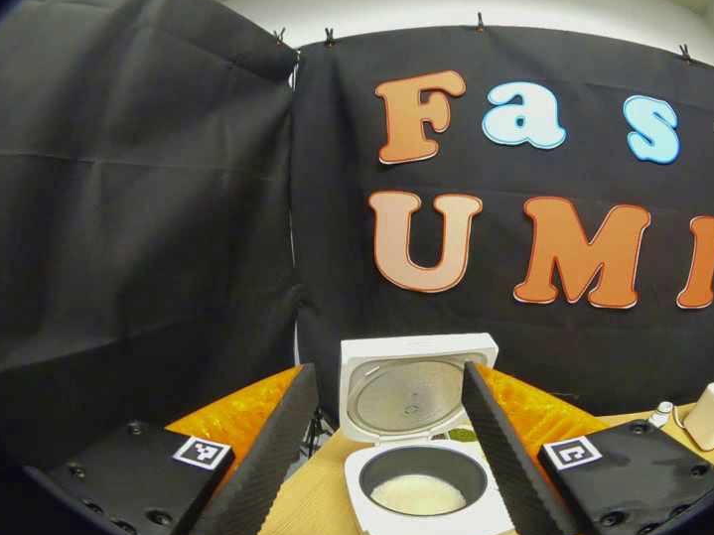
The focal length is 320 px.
The estimated depth of pixel 494,155 from the camera is 74.8 centimetres.
The depth of pixel 149,360 is 58.3 centimetres.
The range from the camera to pixel 658,215 is 56.6 centimetres.
In this image, the depth of pixel 470,463 is roughly 42.7 centimetres.
Between pixel 412,282 and pixel 584,424, the one that comes first in depth is pixel 584,424.
